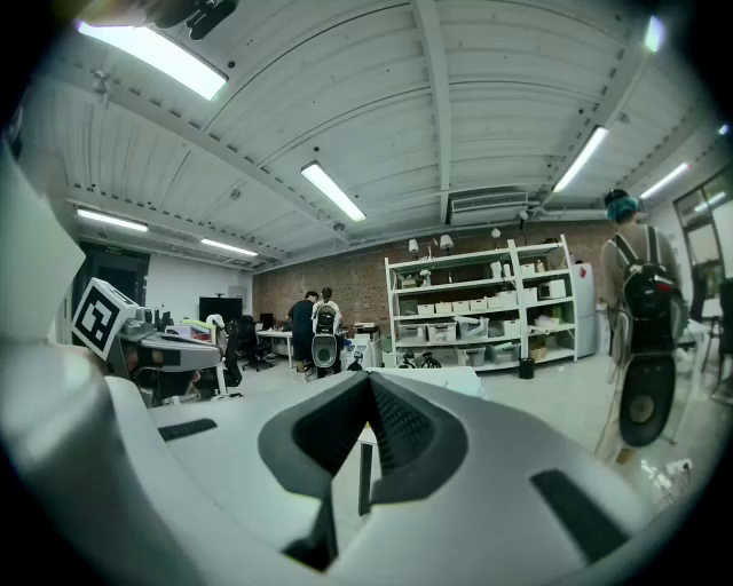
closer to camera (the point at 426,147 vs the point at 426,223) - The point at 426,147.
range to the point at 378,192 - 2.42 m.
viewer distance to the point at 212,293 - 4.02 m.
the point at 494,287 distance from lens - 2.65 m.
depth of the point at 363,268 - 3.68 m.
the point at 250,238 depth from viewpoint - 3.42 m.
